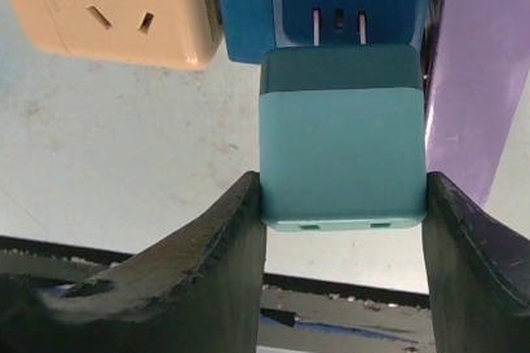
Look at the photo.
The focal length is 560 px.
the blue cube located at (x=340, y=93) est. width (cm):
3.9
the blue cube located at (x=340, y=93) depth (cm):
13.6
